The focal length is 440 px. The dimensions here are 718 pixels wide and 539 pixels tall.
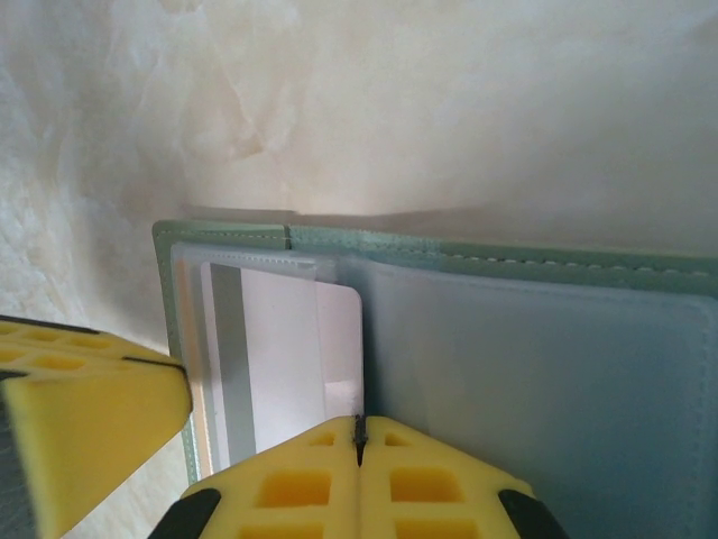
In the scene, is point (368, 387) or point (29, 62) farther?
point (29, 62)

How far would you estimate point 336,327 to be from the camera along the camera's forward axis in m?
0.093

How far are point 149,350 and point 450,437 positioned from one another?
89mm

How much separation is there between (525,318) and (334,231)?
0.154ft

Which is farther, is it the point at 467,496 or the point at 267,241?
the point at 267,241

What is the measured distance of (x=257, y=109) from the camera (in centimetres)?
10.9

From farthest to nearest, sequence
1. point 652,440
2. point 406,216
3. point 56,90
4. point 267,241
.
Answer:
point 56,90 → point 267,241 → point 406,216 → point 652,440

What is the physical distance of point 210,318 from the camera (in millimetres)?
130

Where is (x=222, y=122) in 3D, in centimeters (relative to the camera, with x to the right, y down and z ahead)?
(-3.7, -4.1, 11.8)

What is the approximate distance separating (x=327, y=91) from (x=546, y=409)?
0.075 metres

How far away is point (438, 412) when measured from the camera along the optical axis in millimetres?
82

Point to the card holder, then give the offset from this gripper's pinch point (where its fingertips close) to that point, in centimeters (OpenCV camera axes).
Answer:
[505, 264], offset (2.3, -3.7, -2.1)

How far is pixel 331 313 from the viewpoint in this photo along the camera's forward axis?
9.4 centimetres

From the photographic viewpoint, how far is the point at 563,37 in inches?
2.57

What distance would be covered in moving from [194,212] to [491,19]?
0.099m

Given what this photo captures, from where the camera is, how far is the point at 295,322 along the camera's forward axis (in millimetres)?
102

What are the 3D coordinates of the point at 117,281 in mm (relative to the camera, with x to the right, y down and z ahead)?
(-99, 3, 180)

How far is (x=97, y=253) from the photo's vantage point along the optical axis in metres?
0.186
